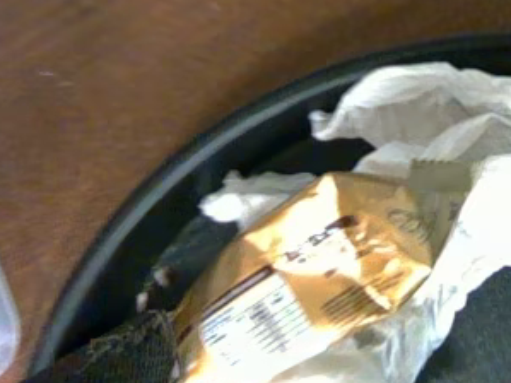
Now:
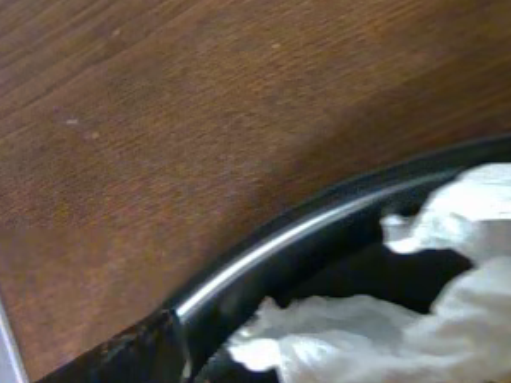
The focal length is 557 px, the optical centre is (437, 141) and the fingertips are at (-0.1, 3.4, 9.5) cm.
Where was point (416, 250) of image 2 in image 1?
[334, 137]
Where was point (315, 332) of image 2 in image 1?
[269, 194]
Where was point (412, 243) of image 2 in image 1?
[331, 132]
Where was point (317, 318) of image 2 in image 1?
[270, 188]
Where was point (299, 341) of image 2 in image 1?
[257, 196]
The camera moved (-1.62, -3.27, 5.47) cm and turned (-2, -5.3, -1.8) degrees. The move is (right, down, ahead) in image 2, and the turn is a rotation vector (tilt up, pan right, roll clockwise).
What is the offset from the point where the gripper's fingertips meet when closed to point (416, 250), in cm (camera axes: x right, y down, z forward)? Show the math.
Same point in image 1: (334, 137)
Lens distortion: small
Without the rotation = (334, 137) rotated by (2, 5.3, 1.8) degrees = (387, 115)
Shift in y = 115 − 250 = -135 px
Pixels from centre = 115 − 141 = -26 px
Depth = (focal length × move down − pixels from centre × move ahead) / shift = (557 × (-3.27) − (-26) × 5.47) / (-135) = (-1821.39 − (-142.22)) / (-135) = -1679.17 / (-135) = 12.4 cm
Right of the camera = (x − centre x) × depth / focal length = (416 − 437) × 12.4 / 557 = -0.5 cm
Down from the camera = (y − centre y) × depth / focal length = (250 − 141) × 12.4 / 557 = 2.4 cm
Offset = (right, down, depth) − fingertips = (-0.5, 2.4, 12.4) − (-0.1, 3.4, 9.5) = (-0.4, -1.0, 2.9) cm
Between the fingers? no
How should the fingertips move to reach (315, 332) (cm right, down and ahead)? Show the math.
Same point in image 1: (269, 194)
Lens distortion: small
Without the rotation = (269, 194) rotated by (2, 5.3, 1.8) degrees = (323, 169)
Shift in y = 169 − 332 = -163 px
Pixels from centre = 169 − 141 = 28 px
Depth = (focal length × move down − pixels from centre × move ahead) / shift = (557 × (-3.27) − 28 × 5.47) / (-163) = (-1821.39 − 153.16) / (-163) = -1974.55 / (-163) = 12.1 cm
Right of the camera = (x − centre x) × depth / focal length = (315 − 437) × 12.1 / 557 = -2.7 cm
Down from the camera = (y − centre y) × depth / focal length = (332 − 141) × 12.1 / 557 = 4.1 cm
Offset = (right, down, depth) − fingertips = (-2.7, 4.1, 12.1) − (-0.1, 3.4, 9.5) = (-2.6, 0.7, 2.6) cm
Between the fingers? no
